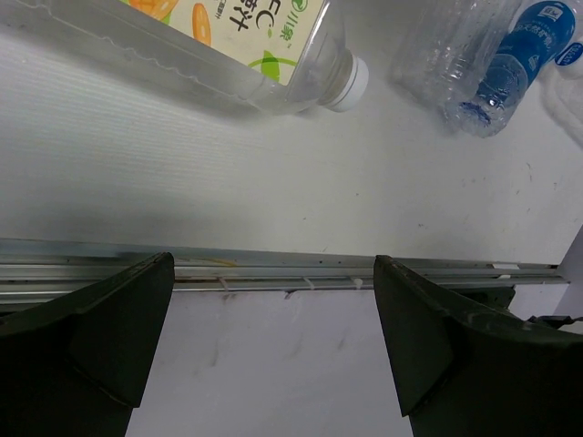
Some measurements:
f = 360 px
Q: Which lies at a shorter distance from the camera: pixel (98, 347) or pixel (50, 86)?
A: Pixel (98, 347).
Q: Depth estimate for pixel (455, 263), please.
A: 48.0 cm.
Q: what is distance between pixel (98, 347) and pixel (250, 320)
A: 27.0 cm.
